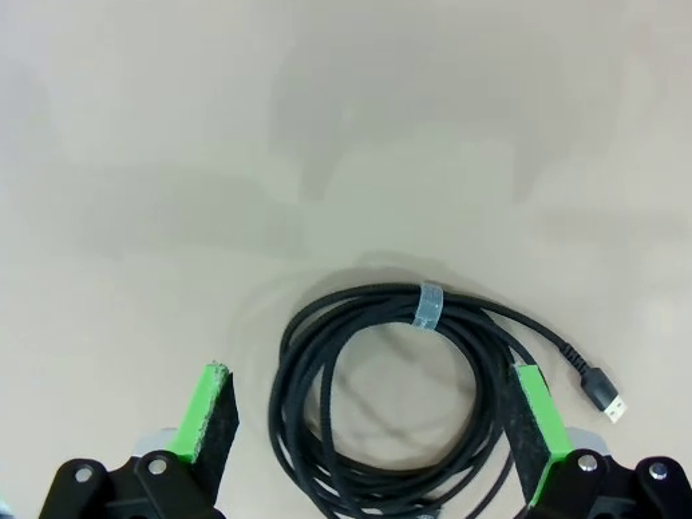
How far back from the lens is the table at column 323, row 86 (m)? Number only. 0.208
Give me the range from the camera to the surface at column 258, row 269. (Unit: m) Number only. 0.226
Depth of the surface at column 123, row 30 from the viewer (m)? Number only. 0.205
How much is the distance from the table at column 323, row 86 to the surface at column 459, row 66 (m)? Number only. 0.063
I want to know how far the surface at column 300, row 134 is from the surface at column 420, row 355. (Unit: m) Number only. 0.119
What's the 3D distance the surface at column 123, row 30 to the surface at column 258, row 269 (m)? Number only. 0.139
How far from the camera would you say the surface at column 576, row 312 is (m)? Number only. 0.225
